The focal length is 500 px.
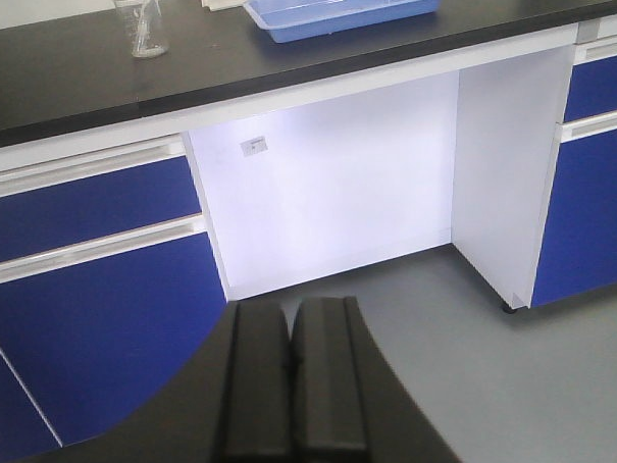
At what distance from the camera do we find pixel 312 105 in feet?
3.713

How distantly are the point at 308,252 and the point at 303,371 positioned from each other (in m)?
1.279

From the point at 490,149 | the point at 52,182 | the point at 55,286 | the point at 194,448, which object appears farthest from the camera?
the point at 490,149

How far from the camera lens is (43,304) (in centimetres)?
81.7

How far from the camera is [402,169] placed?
4.269 ft

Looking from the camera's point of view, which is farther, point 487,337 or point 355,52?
point 487,337

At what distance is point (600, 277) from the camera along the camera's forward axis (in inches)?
47.17

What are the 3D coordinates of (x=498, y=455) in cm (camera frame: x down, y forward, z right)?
(43.3, 101.9, 36.7)

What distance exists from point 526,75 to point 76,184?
822mm

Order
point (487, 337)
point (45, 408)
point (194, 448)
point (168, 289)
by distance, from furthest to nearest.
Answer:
1. point (487, 337)
2. point (45, 408)
3. point (168, 289)
4. point (194, 448)

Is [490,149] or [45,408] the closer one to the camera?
[45,408]

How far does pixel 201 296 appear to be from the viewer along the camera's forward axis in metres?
0.901

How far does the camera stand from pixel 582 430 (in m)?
1.038

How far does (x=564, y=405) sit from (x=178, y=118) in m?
0.963

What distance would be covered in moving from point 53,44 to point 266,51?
504mm

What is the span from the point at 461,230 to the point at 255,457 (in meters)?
1.399

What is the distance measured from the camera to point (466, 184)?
4.268ft

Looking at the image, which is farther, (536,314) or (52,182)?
(536,314)

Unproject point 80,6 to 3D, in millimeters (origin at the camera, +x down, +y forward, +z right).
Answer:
(-561, 1214, -569)

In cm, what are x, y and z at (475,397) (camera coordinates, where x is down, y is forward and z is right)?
(35.7, 112.6, 36.0)

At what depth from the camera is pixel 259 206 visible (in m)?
1.243

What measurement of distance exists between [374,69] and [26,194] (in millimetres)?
543

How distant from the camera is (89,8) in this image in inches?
48.08
